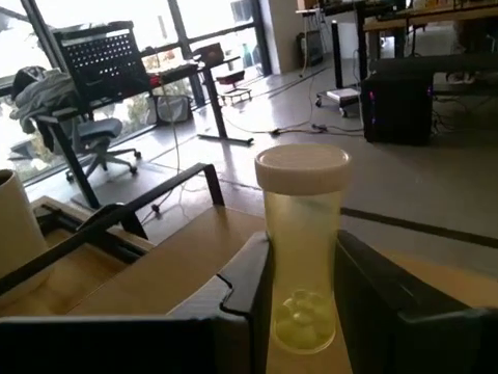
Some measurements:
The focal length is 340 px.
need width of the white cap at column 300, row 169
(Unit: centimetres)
around 2.4 centimetres
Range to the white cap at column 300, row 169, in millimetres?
around 82 millimetres
